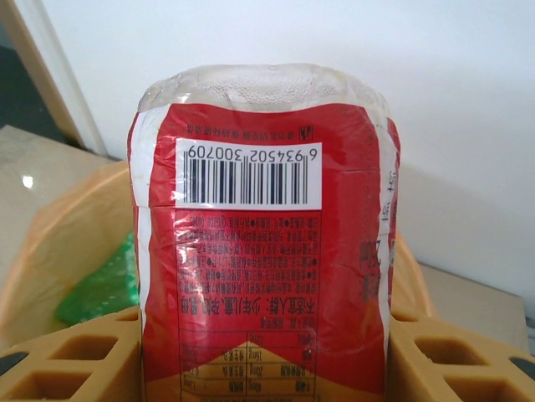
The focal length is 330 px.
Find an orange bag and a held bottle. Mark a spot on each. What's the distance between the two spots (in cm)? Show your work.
Orange bag: at (75, 226), depth ≈ 24.2 cm
Held bottle: at (259, 251), depth ≈ 6.1 cm
Gap across the image ≈ 14.0 cm
Depth gap = 24.2 - 6.1 = 18.1 cm
Distance = √(gap across the image² + depth gap²) = √(14.0² + 18.1²) = 22.9 cm
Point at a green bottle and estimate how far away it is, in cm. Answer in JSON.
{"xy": [96, 285], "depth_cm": 24.2}
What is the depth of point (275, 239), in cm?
6.1
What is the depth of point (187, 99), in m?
0.06
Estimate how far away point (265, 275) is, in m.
0.06
